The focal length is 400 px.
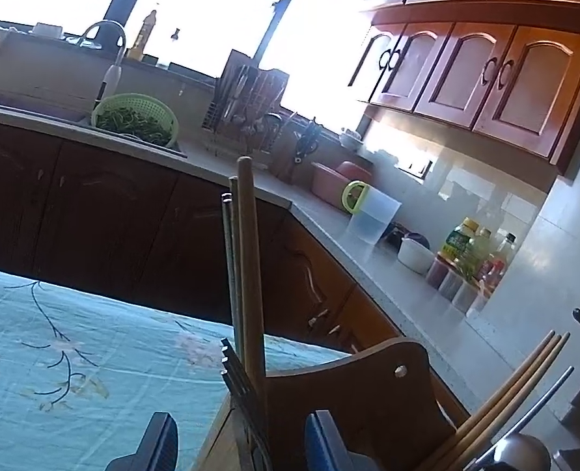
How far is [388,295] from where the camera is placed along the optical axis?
2.753 feet

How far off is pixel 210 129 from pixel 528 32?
1.23 meters

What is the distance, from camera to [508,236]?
1.22m

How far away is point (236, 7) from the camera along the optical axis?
61.08 inches

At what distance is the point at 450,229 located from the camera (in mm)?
1498

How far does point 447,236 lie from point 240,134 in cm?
91.2

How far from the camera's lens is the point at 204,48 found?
1577 mm

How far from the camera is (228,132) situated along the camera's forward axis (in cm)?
161.0

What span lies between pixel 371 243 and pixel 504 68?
735mm

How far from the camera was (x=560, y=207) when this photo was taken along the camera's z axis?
2.809 feet

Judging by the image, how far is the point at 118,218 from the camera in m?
1.12

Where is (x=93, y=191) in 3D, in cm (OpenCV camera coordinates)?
(-55.6, -14.6, 106.5)

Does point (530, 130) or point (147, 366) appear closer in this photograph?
point (147, 366)

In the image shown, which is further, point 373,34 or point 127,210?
point 373,34

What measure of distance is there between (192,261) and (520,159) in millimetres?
1077

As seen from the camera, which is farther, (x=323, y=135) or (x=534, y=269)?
(x=323, y=135)

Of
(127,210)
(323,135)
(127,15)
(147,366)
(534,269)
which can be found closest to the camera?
(147,366)

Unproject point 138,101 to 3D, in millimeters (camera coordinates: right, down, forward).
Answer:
(-525, -509, 1349)

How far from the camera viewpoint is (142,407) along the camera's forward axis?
289 mm

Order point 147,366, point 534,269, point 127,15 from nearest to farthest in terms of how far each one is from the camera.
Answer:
point 147,366 < point 534,269 < point 127,15

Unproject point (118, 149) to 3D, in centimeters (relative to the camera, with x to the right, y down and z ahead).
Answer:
(-47.0, -25.8, 105.2)

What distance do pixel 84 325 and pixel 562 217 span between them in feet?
3.35

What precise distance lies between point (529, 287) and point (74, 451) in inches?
39.42
